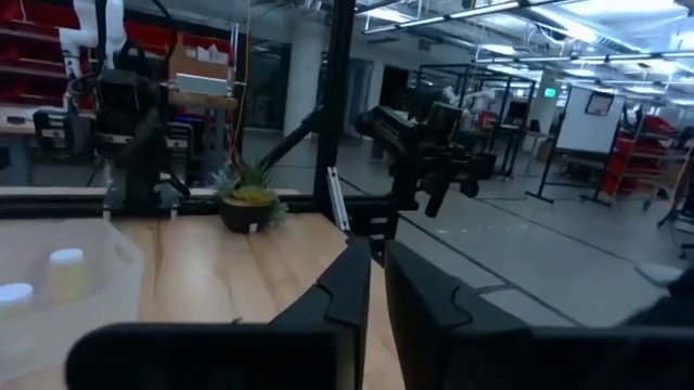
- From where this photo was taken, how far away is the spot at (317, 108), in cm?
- 74 cm
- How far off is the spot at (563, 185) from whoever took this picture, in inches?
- 206 in
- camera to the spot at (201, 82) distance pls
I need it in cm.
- 210 cm
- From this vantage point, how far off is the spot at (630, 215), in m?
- 5.20 m
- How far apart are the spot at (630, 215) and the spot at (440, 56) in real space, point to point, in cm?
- 372 cm
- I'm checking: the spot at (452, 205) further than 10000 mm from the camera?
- no
